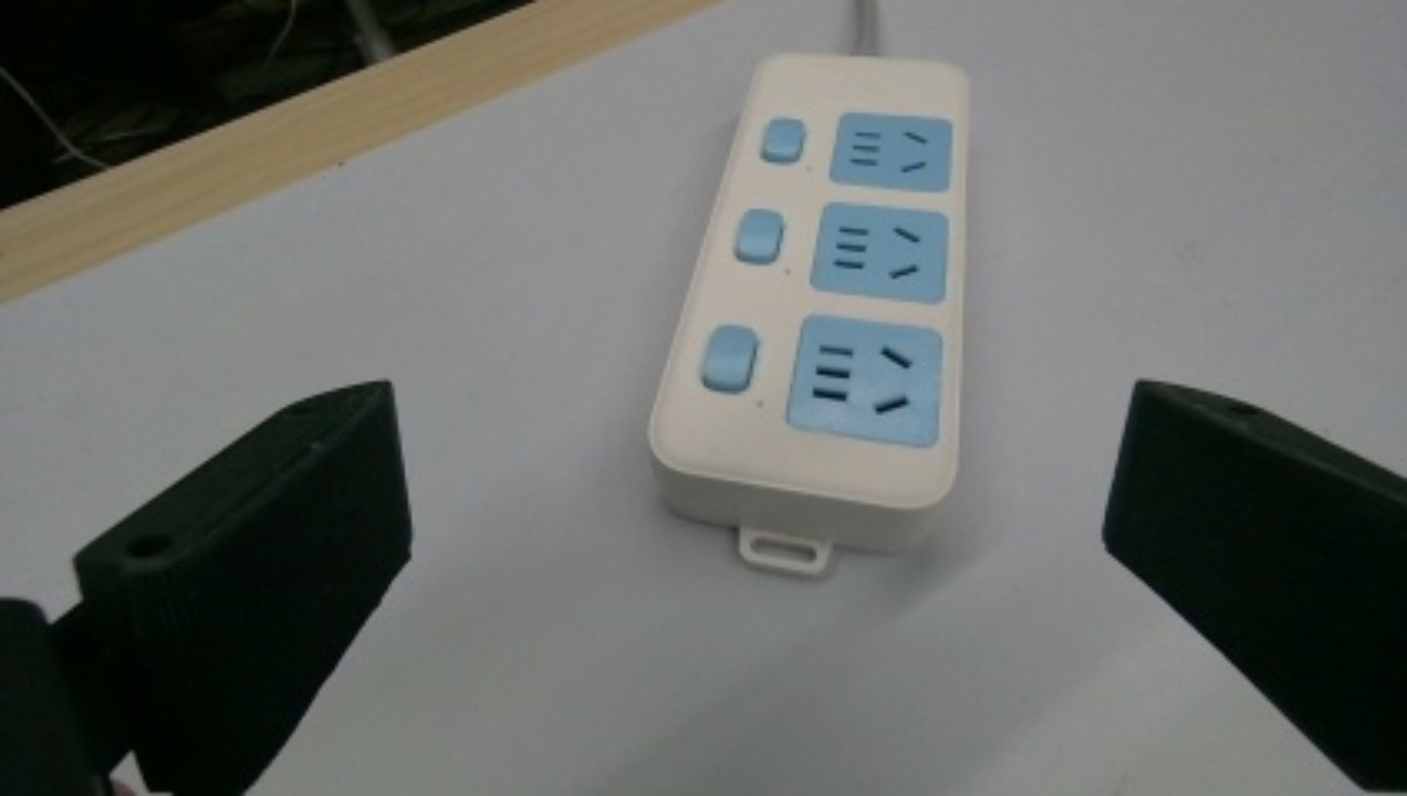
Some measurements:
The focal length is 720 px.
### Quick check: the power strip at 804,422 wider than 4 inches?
no

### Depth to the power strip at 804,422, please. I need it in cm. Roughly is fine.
Estimated at 17 centimetres.

